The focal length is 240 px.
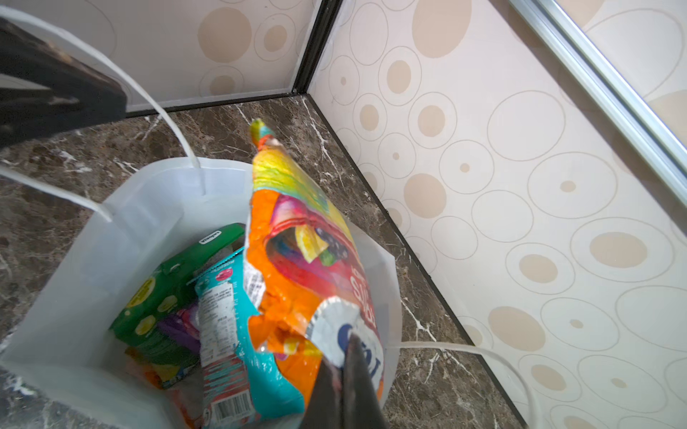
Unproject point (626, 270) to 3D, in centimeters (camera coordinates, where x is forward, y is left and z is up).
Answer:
(36.8, -43.5, -8.4)

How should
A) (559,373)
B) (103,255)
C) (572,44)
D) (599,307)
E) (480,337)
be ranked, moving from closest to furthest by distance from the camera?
(103,255) → (572,44) → (599,307) → (559,373) → (480,337)

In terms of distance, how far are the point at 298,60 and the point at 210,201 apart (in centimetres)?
54.4

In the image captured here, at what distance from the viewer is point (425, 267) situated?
633mm

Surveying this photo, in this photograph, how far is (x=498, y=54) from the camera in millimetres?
379

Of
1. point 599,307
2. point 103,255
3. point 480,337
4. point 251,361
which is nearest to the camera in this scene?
point 103,255

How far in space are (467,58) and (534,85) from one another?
0.111 meters

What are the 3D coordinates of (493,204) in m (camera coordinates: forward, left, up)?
(0.467, -0.293, 0.015)

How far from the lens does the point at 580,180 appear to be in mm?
367

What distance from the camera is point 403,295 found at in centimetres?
54.0

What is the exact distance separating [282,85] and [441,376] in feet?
2.540

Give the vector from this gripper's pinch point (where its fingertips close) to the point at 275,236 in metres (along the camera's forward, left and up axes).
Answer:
(-0.006, 0.024, 0.042)

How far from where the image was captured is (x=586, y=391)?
46.9 cm

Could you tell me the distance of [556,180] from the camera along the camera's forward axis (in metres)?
0.388

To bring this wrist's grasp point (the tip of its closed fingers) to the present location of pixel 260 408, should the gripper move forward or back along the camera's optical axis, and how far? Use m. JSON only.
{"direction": "forward", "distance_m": 0.094}

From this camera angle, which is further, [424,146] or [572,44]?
[424,146]

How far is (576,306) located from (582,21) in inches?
16.67

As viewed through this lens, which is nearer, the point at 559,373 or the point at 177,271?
the point at 177,271

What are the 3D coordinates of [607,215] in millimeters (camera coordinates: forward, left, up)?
(360, -397, -3)

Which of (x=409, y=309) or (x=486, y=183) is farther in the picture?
(x=409, y=309)

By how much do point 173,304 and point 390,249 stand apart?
441mm

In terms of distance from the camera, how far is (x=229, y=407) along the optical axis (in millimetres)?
187

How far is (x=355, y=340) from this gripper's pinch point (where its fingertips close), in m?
0.014

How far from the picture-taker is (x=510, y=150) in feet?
1.367

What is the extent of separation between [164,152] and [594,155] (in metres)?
0.682

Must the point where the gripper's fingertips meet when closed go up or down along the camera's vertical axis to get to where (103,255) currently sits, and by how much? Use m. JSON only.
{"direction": "up", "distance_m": 0.027}

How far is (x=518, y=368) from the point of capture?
0.553 meters
